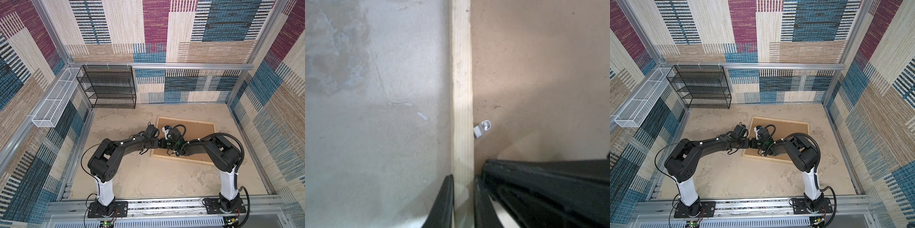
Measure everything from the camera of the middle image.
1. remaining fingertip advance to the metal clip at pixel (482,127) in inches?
0.7 inches
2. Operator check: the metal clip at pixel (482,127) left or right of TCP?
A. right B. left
A.
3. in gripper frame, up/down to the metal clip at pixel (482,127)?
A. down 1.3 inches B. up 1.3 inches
B.
